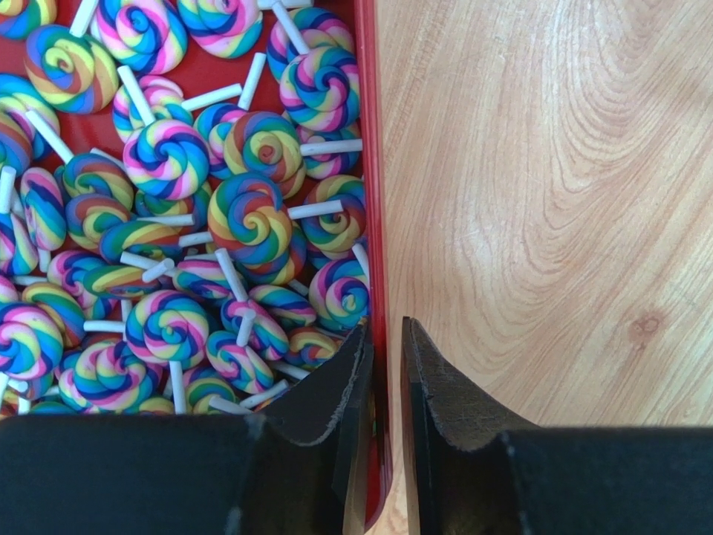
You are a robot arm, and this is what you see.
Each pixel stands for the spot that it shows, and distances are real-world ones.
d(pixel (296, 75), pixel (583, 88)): 94 mm
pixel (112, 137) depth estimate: 168 mm
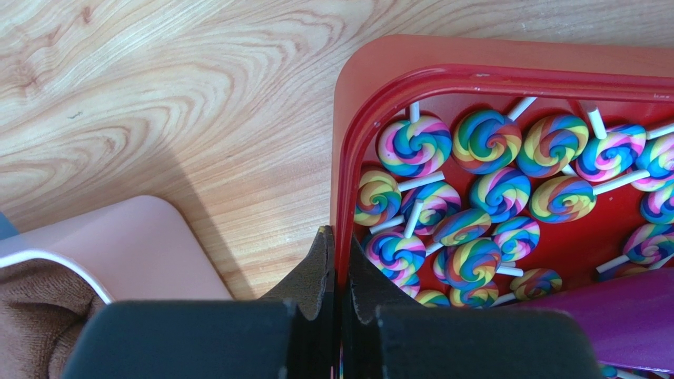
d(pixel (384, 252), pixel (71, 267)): 151 mm
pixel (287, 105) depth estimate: 198 mm
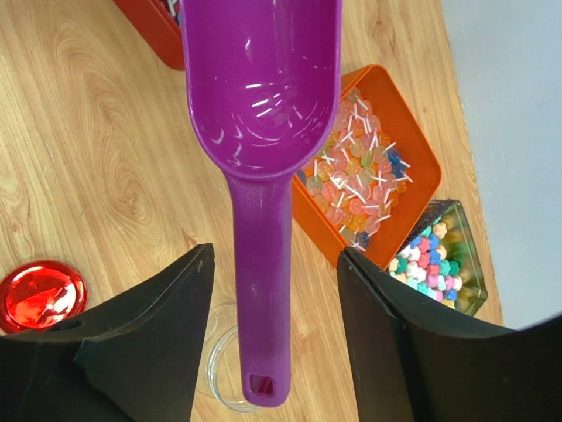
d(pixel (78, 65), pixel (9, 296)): 194 mm
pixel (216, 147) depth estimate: 139 mm
